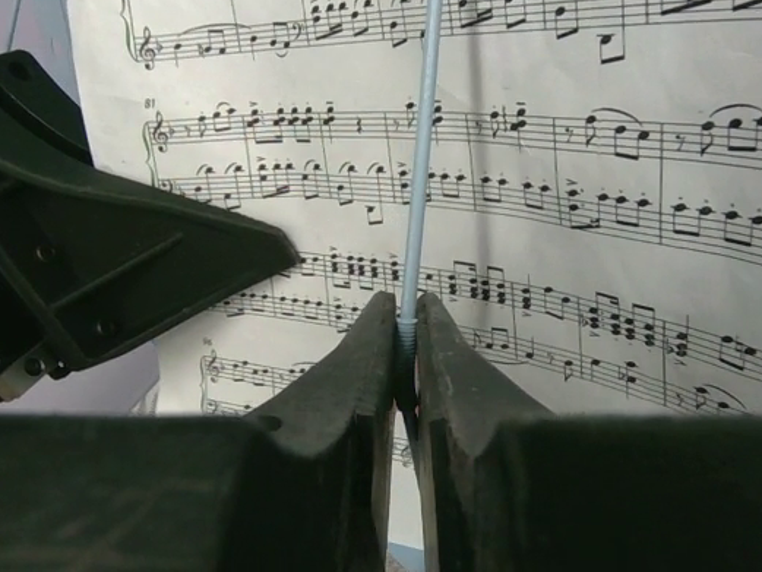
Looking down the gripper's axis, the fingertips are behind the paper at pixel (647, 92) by 2.2 centimeters.
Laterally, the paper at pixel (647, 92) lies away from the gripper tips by 4.9 centimeters right.
